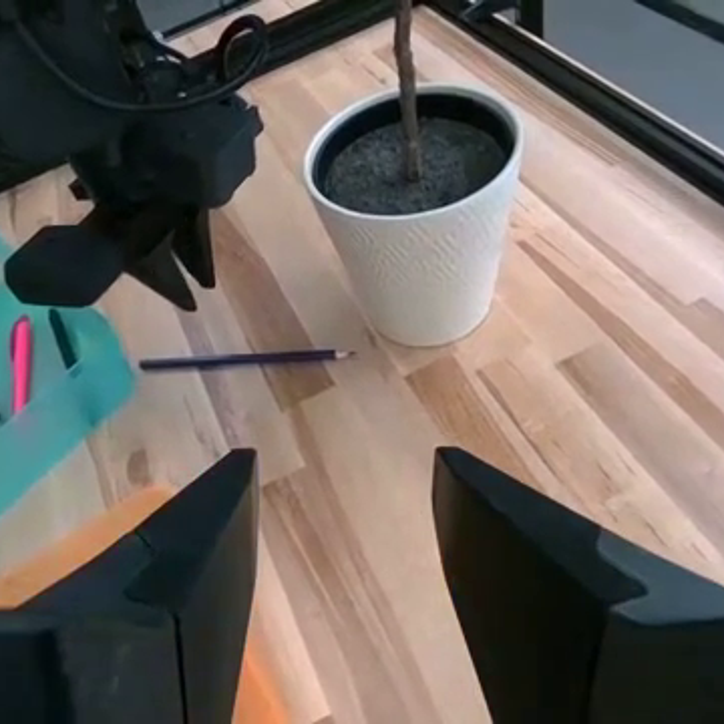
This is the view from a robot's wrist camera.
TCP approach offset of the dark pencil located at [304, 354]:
14.5 inches
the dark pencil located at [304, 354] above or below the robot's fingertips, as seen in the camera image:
above
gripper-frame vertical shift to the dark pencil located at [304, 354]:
4.4 inches down
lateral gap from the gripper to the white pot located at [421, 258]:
2.6 inches right
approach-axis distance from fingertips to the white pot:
11.2 inches
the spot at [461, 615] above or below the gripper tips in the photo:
below
